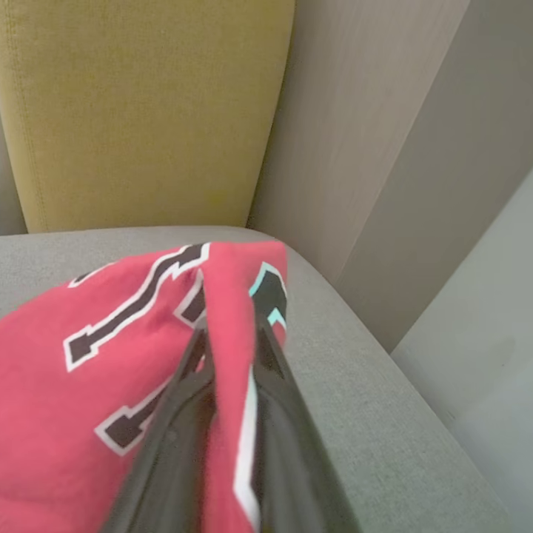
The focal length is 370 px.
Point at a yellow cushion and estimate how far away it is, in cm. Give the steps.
Location: (138, 112)
Endpoints: (1, 116), (274, 116)
Apparent span = 274 - 1 = 273 px
Real span ≈ 29.3 cm
Depth = focal length × real span / apparent span = 370 × 29.3 / 273 = 39.7 cm
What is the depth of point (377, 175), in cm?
33.9
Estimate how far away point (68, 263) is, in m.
0.316
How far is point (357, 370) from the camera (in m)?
0.290
